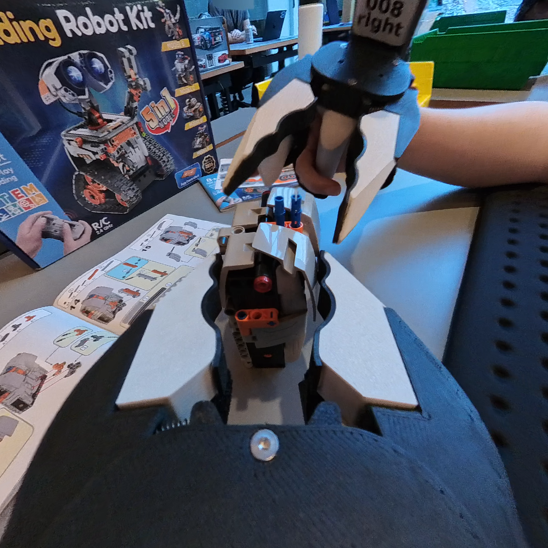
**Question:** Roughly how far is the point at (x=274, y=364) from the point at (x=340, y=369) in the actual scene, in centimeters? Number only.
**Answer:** 11

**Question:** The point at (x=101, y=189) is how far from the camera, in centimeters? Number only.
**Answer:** 32

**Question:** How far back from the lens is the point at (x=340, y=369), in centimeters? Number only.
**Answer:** 7

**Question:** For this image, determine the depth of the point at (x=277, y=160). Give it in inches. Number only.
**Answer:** 8

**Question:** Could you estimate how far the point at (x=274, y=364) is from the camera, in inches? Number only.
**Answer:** 7

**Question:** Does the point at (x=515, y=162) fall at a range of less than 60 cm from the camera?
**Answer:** Yep.

